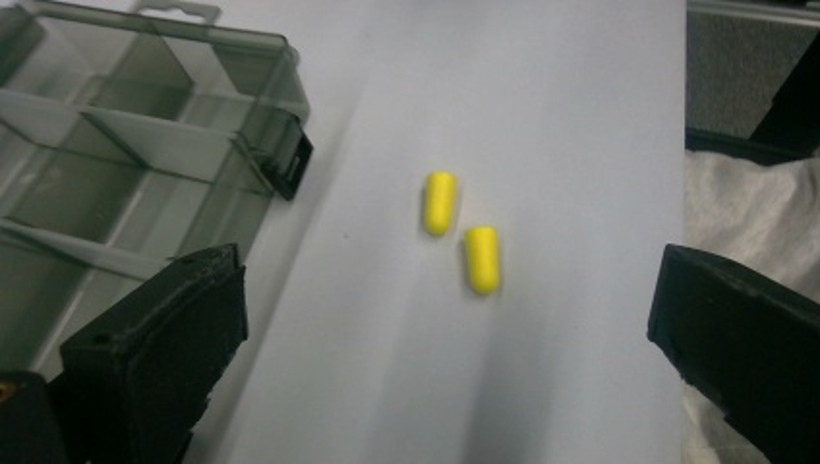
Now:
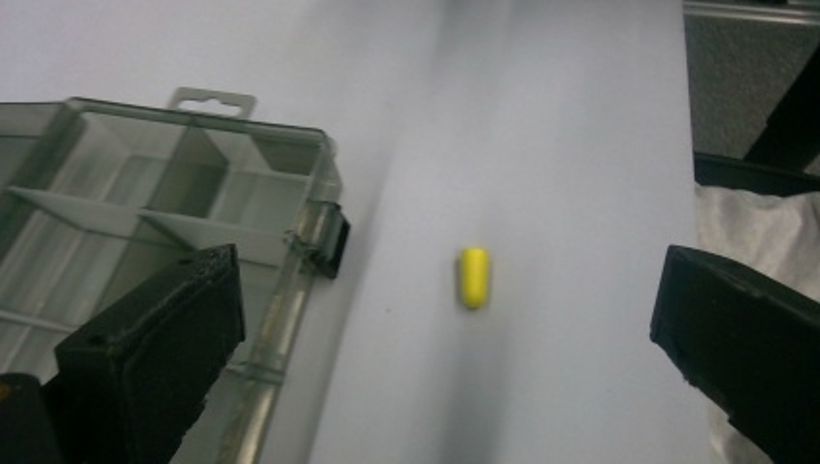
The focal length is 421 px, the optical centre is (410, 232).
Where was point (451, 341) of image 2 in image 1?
[409, 269]
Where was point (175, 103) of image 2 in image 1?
[135, 10]
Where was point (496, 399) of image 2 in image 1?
[450, 330]
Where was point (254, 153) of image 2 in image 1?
[218, 70]
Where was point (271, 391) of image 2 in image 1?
hidden
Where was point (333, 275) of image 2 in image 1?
[290, 196]
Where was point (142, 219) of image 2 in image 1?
[82, 116]
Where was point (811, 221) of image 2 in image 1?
[806, 186]
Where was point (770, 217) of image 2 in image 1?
[762, 179]
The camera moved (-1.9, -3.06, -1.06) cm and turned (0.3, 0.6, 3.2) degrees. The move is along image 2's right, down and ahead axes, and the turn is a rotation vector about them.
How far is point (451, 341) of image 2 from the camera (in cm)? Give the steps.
Same point in image 1: (409, 269)
Lens distortion: small
Without the rotation = (409, 269) rotated by (-0.3, -0.6, -3.2) degrees = (407, 271)
Parallax in y = 271 − 341 = -70 px
Pixels from centre = 271 − 232 = 39 px
Depth = (focal length × move down − pixels from centre × move ahead) ÷ parallax = (421 × (-3.06) − 39 × (-1.06)) ÷ (-70) = (-1288.26 − (-41.34)) ÷ (-70) = -1246.92 ÷ (-70) = 17.8 cm
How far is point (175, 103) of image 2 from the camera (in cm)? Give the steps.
Same point in image 1: (135, 10)
Lens distortion: small
Without the rotation = (135, 10) rotated by (-0.3, -0.6, -3.2) degrees = (117, 27)
Parallax in y = 27 − 103 = -76 px
Pixels from centre = 27 − 232 = -205 px
Depth = (focal length × move down − pixels from centre × move ahead) ÷ parallax = (421 × (-3.06) − (-205) × (-1.06)) ÷ (-76) = (-1288.26 − 217.3) ÷ (-76) = -1505.56 ÷ (-76) = 19.8 cm
